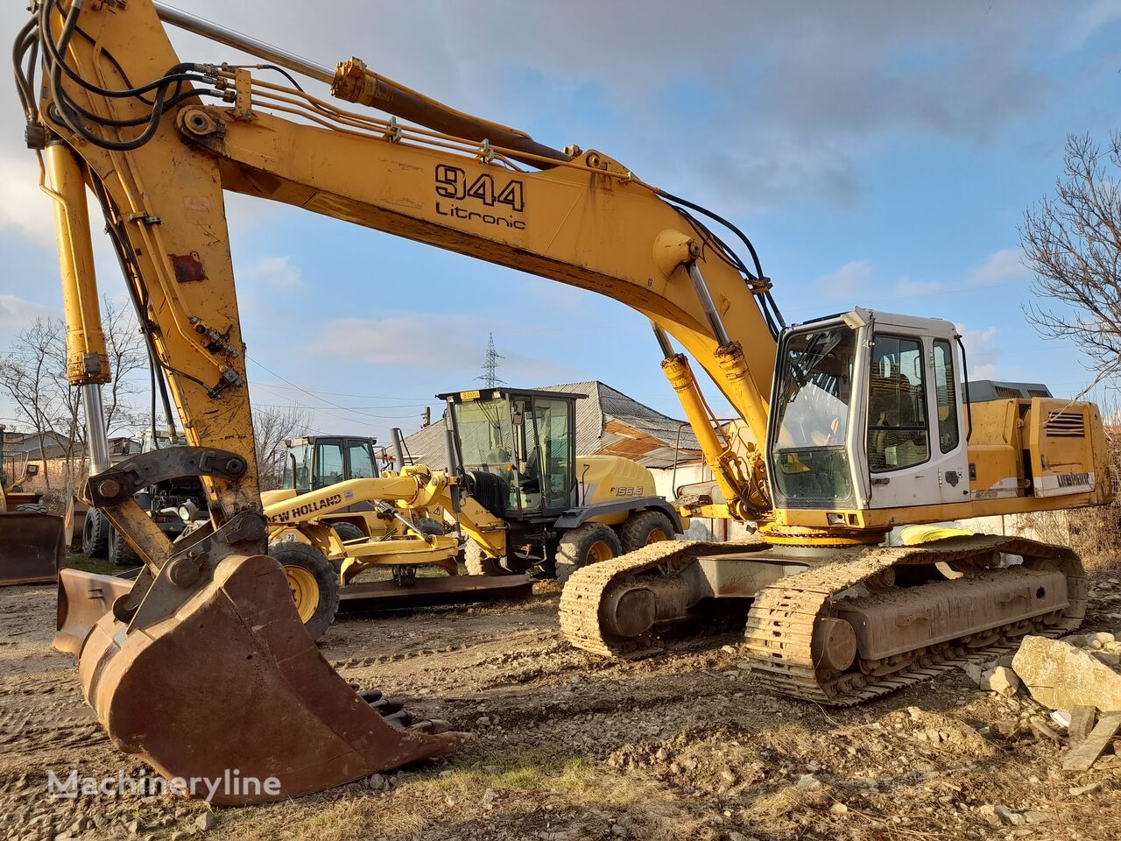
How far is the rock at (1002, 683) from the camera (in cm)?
541.0
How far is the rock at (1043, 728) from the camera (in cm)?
477.5
